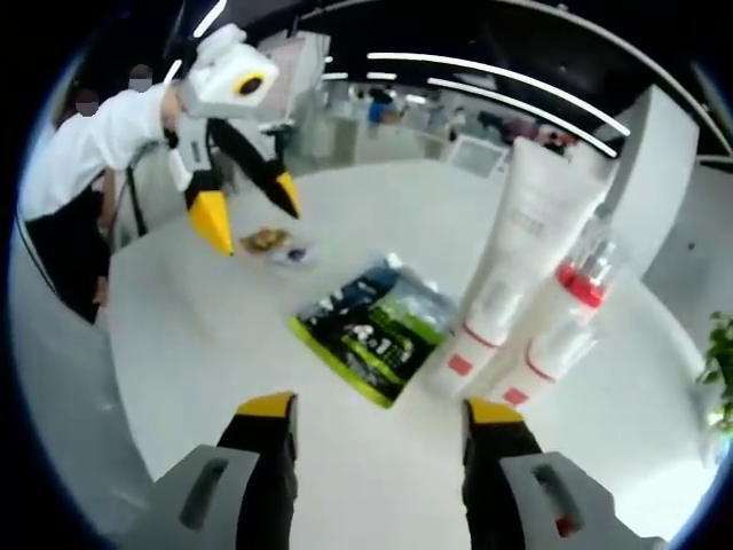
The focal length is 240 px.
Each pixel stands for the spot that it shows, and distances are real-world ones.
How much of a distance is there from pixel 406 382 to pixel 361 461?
7.4 cm

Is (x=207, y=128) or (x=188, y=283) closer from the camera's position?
(x=207, y=128)

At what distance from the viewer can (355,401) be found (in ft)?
0.556

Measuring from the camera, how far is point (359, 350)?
20.1cm

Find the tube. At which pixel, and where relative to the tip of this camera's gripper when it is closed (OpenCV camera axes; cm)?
(521, 252), offset (7.3, -7.6, 0.1)

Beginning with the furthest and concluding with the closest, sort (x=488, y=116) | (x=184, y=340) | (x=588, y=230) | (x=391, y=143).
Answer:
(x=488, y=116) > (x=391, y=143) > (x=184, y=340) > (x=588, y=230)

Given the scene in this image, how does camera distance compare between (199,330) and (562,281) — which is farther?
(199,330)

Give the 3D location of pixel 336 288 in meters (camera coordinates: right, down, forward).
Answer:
(-0.048, 0.002, 0.258)

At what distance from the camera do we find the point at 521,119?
2.601 m

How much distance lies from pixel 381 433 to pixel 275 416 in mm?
99

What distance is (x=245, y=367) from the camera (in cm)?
17.0

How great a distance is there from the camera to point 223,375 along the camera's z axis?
0.158 meters

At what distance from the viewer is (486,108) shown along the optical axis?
273.2 cm

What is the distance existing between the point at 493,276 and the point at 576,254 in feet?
0.196

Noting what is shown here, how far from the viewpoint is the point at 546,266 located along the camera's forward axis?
123mm

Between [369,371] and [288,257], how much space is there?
0.175 meters

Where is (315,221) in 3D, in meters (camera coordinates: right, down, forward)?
(-0.103, -0.101, 0.362)

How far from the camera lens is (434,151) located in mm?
2235

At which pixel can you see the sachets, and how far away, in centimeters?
(372, 321), 22.8 centimeters
